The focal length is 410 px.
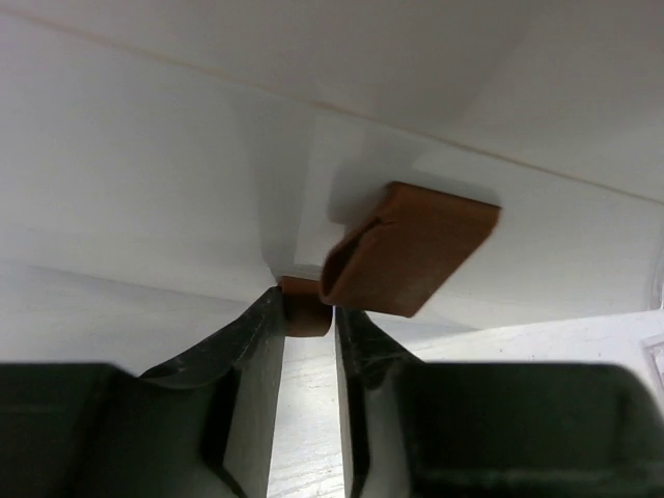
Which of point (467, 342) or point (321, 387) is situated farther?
point (467, 342)

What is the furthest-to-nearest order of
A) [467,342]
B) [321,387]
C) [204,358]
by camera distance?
[467,342], [321,387], [204,358]

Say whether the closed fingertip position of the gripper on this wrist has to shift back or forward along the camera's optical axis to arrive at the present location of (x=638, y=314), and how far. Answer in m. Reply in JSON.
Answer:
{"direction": "forward", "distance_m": 0.115}

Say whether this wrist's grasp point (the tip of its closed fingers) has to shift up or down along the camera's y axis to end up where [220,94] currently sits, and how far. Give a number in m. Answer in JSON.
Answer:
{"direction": "up", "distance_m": 0.043}

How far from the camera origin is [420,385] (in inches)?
1.44

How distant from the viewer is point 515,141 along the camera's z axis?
7.0 centimetres

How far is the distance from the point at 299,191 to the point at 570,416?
69 millimetres

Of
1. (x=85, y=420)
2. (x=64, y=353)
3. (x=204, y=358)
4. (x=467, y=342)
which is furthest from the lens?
(x=467, y=342)

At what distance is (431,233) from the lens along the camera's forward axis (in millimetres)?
76

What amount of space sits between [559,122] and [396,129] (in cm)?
2.7

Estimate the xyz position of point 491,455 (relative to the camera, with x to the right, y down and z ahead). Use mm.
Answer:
(12, 15, 30)

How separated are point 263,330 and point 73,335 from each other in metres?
0.101

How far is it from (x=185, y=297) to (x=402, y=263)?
12.2 cm

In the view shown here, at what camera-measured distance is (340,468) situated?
18.3cm

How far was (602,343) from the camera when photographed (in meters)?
0.249

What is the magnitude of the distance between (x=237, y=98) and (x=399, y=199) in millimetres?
32

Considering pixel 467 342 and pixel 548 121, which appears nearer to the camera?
pixel 548 121

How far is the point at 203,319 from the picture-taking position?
177 mm

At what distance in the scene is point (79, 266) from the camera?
156 mm

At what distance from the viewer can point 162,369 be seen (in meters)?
0.076

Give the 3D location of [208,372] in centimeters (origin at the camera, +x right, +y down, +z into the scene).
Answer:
(-2.1, 2.2, 7.3)

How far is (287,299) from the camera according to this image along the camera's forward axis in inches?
5.74

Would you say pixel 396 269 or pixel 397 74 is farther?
pixel 396 269

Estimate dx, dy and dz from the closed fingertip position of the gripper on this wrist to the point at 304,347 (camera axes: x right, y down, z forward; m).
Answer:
(-0.004, 0.027, 0.042)

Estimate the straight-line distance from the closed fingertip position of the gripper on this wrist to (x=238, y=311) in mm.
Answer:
48

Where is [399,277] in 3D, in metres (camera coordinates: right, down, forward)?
(0.016, 0.005, 0.085)
